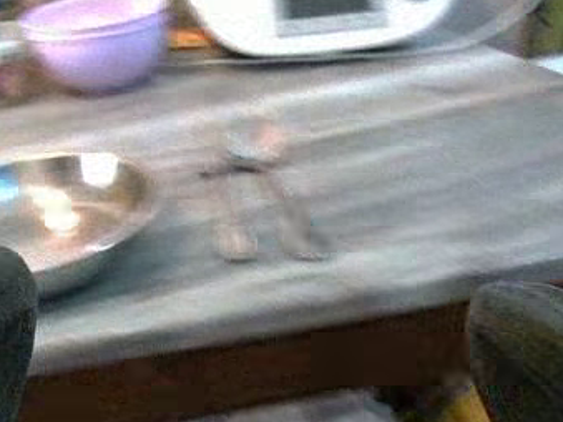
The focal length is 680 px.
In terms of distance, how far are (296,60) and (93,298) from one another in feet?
1.422

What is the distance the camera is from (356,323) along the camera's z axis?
14.16 inches

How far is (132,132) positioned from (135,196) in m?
0.188

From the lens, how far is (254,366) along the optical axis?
36.9 cm

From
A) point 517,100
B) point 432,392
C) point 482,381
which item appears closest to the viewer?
point 482,381

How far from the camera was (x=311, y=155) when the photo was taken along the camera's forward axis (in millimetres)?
486

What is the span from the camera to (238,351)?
358mm

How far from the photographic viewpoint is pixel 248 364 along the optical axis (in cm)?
36.7

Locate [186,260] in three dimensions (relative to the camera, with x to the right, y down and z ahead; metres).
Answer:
(-0.052, 0.027, 0.364)

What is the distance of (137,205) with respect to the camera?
390mm

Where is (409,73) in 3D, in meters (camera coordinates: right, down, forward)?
(0.118, -0.127, 0.655)

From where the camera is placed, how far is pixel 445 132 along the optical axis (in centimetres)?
51.1

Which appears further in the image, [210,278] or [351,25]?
[351,25]

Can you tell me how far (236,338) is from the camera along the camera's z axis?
331 millimetres

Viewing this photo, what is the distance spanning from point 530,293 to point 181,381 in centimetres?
29.5

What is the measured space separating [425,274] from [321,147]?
184 mm

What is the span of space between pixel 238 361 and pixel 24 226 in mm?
156

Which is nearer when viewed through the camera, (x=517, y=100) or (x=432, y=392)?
(x=517, y=100)

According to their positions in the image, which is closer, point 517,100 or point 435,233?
point 435,233

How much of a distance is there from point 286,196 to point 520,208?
0.444 feet

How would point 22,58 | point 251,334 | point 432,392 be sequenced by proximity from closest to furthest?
point 251,334 < point 22,58 < point 432,392

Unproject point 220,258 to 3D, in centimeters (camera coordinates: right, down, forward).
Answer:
(-3.4, 2.6, 36.4)

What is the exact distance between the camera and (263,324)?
33.0 centimetres
